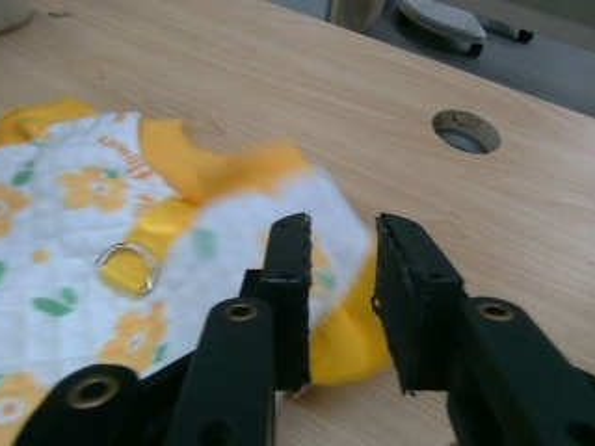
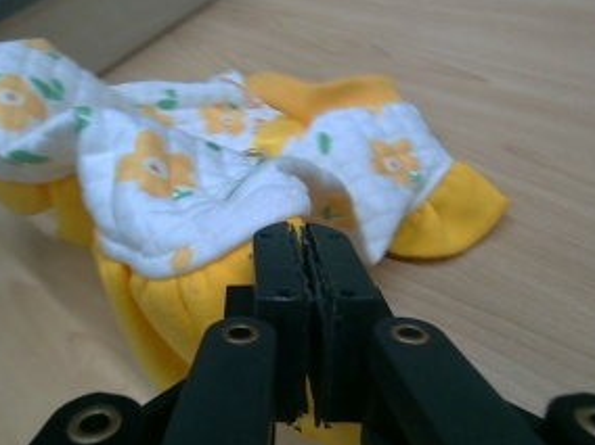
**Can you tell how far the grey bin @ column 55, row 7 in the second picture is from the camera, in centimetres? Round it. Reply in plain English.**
About 31 centimetres from the camera.

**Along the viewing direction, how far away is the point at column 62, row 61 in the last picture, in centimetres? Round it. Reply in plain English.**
Looks like 20 centimetres.

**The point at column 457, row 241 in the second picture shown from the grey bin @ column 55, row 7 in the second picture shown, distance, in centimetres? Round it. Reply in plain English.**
Roughly 30 centimetres.

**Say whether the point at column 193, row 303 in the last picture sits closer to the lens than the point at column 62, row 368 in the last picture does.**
yes

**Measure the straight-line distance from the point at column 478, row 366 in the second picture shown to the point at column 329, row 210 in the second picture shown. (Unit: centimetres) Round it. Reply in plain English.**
The distance is about 9 centimetres.

